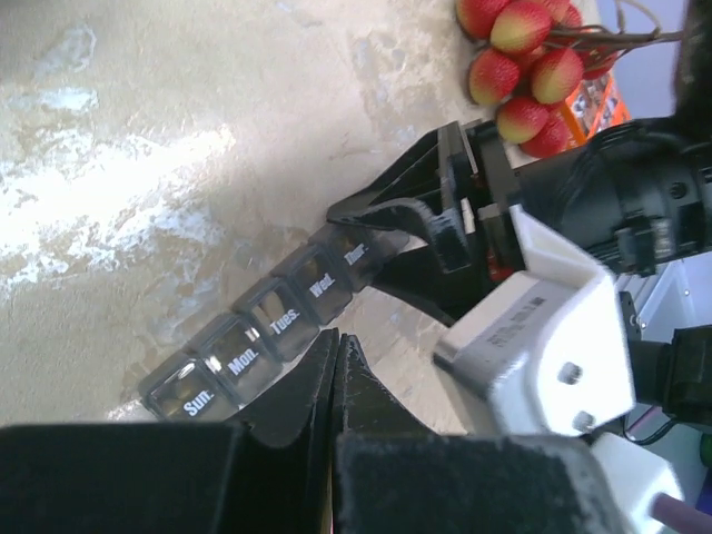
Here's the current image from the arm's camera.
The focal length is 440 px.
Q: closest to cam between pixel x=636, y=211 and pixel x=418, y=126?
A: pixel x=636, y=211
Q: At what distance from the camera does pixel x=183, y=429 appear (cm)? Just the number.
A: 3.4
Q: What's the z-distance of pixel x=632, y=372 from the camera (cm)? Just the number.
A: 41.1
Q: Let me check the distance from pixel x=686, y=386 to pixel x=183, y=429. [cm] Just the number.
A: 44.9
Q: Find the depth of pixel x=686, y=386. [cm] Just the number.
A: 36.5
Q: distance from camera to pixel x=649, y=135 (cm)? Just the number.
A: 16.2
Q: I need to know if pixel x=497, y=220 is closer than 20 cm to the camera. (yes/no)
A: yes
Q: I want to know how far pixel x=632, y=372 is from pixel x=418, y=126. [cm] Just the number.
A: 31.3
